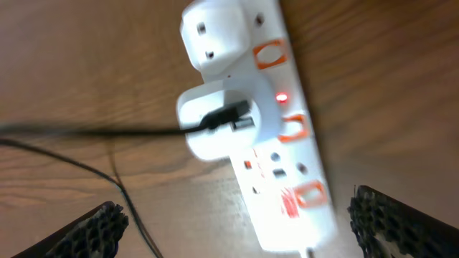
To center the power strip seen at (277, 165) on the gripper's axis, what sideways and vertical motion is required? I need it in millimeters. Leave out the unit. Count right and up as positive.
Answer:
38, -28
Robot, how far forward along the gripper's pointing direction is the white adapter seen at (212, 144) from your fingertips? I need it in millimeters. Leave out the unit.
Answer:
63
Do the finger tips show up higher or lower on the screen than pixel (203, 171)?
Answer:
lower
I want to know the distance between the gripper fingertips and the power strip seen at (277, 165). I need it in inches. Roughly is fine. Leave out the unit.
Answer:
4
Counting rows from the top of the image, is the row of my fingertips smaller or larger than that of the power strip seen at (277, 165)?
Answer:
larger
